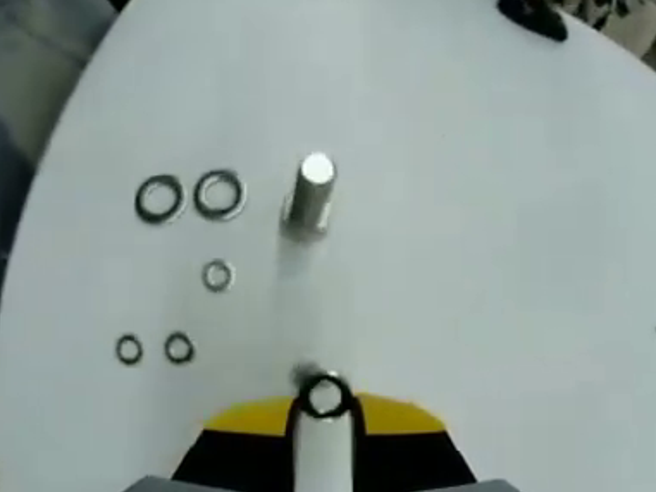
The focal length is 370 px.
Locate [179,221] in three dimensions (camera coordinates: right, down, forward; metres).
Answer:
(-0.094, -0.016, 0.218)

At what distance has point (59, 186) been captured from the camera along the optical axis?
8.31 inches

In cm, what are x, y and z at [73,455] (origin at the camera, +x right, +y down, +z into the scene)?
(-16.1, 13.6, 16.3)

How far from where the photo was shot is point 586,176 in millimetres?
287

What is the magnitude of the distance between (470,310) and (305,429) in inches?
5.15

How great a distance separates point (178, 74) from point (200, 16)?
0.08 metres

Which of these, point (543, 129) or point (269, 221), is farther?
point (543, 129)

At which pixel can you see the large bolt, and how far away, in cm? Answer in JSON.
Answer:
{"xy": [312, 195], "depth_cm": 17.9}

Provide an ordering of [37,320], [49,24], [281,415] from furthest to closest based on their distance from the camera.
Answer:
[49,24] > [37,320] > [281,415]

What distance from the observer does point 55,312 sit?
18.7 cm

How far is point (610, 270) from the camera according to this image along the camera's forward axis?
0.858ft

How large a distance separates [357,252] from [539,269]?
147mm

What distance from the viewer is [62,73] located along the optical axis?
25.8cm

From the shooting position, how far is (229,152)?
0.24 meters

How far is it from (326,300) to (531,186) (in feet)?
0.64

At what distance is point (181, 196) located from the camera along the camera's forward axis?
0.22m

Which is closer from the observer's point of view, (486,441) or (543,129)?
(486,441)

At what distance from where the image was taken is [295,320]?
0.695 feet
